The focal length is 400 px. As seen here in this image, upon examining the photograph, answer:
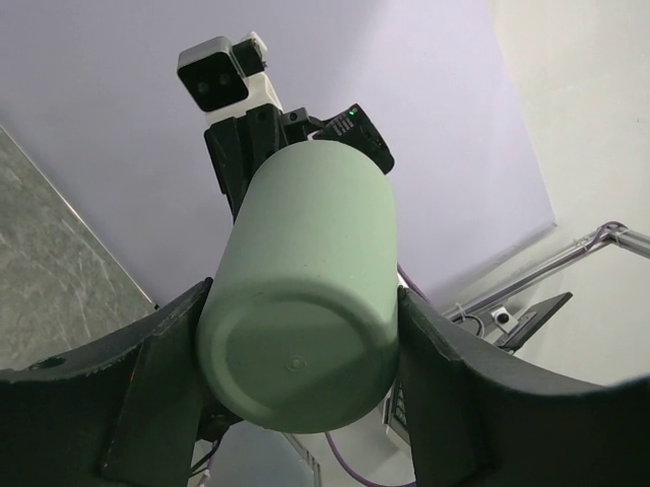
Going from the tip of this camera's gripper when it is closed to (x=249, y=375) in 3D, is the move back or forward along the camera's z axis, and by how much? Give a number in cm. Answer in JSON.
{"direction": "back", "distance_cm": 3.2}

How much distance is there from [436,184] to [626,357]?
791 mm

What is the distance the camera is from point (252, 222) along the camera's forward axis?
0.442 feet

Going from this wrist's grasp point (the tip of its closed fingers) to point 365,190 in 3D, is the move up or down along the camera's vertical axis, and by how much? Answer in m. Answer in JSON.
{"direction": "up", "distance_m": 0.039}

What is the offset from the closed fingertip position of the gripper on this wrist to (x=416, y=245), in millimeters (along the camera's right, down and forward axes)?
(221, -20, 767)

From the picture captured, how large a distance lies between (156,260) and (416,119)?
619mm

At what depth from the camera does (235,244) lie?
0.131 m

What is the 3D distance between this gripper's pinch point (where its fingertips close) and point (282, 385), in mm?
40

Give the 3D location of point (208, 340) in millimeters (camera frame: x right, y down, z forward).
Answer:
(-32, 27, 111)

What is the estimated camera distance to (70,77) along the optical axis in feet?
2.336

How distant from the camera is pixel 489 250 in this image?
95.2cm

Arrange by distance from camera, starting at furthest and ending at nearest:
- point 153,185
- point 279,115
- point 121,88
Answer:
1. point 153,185
2. point 121,88
3. point 279,115

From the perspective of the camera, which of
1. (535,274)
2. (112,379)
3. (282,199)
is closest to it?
(112,379)

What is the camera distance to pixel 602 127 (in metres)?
0.897

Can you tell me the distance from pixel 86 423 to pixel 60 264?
680 millimetres

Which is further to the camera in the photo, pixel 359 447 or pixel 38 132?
pixel 359 447

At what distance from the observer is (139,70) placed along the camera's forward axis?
719mm

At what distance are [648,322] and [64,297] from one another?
4.509ft

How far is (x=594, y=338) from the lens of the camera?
108.0 cm

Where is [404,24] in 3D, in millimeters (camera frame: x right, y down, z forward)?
(155, -423, 752)

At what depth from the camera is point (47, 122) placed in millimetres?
733

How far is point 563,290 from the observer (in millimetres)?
1023

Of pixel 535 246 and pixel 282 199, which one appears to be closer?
pixel 282 199

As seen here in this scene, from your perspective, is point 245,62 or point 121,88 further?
point 121,88

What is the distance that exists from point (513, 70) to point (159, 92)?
2.346ft

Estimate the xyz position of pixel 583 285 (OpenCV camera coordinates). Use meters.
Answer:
(0.674, 0.102, 1.021)

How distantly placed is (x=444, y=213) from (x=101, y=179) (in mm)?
724
